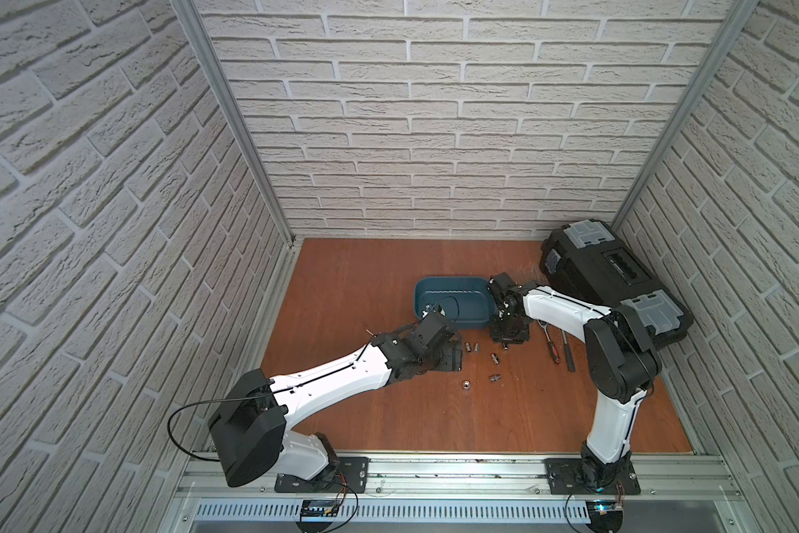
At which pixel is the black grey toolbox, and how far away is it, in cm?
(584, 261), 94.8 cm
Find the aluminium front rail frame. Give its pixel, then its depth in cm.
(534, 504), 72.4 cm
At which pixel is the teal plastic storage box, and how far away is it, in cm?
(472, 299), 107.8 cm
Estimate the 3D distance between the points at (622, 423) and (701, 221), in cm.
57.7
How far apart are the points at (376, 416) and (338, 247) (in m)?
0.621
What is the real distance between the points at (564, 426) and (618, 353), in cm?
40.8
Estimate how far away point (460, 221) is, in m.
1.212
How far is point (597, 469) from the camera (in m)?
0.657
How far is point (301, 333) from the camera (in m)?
0.998
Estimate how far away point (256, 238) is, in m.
1.057
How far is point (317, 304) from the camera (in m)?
1.055
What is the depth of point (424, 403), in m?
0.862
